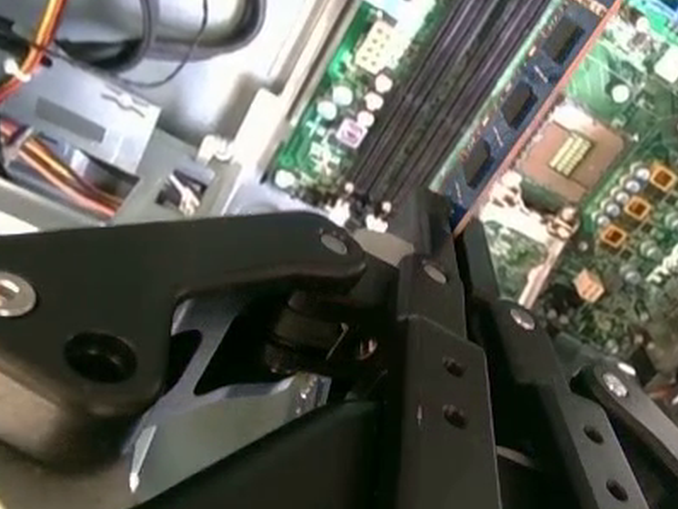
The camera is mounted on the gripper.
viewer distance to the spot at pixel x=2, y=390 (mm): 67
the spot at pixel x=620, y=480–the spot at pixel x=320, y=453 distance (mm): 37
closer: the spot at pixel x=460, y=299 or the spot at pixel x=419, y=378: spot at pixel x=419, y=378
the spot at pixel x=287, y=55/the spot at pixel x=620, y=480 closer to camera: spot at pixel x=620, y=480
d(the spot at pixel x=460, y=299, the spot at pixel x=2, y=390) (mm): 72
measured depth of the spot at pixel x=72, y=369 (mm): 69
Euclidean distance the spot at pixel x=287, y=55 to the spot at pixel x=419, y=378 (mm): 253
